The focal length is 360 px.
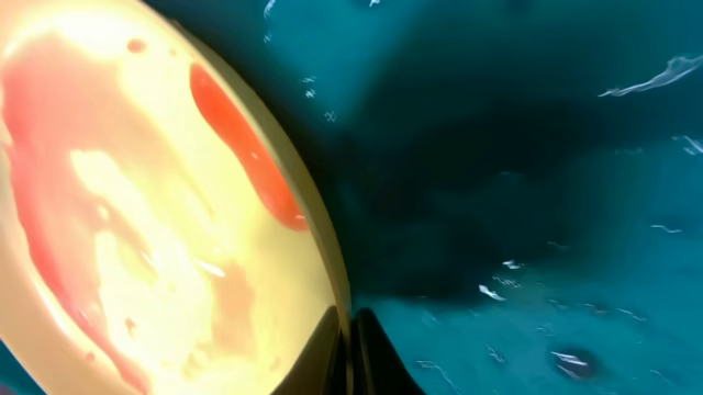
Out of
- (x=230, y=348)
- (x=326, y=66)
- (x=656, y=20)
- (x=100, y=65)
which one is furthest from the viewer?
(x=230, y=348)

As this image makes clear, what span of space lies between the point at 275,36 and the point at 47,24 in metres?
0.08

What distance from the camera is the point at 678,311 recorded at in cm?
8.0

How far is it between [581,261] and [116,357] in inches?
7.48

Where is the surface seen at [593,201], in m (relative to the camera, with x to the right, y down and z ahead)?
(0.054, 0.001, 0.078)

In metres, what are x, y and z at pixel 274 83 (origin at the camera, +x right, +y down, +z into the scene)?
(-0.020, -0.030, 0.096)

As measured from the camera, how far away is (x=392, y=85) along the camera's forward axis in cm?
8.5

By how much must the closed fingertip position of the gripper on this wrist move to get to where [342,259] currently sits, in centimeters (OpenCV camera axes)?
(-0.2, -1.6, 1.1)

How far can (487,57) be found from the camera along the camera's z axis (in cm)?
7.6

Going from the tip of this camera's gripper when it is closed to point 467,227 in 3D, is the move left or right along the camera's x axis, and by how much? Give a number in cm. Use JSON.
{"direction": "right", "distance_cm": 3.0}

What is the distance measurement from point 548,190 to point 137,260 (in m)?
0.15

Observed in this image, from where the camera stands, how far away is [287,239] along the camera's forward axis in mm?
108

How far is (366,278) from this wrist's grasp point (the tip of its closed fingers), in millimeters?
17

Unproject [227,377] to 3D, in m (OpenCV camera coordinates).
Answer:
(-0.048, 0.073, 0.142)

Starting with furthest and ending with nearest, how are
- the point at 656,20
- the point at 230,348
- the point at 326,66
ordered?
the point at 230,348, the point at 326,66, the point at 656,20

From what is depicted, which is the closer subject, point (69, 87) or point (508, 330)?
point (508, 330)

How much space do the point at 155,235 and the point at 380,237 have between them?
3.43 inches

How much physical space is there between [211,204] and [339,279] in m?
0.05

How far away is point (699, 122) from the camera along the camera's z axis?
0.07 metres

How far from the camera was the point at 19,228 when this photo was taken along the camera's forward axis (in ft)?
0.51

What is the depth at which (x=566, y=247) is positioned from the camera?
8.4 cm

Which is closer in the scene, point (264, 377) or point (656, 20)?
point (656, 20)

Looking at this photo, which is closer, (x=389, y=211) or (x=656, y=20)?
(x=656, y=20)

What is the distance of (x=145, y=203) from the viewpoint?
0.13 meters

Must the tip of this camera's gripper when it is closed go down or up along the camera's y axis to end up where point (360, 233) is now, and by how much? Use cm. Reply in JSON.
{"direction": "up", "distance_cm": 2.4}

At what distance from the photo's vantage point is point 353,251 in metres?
0.10

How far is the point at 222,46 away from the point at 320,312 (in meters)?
0.08
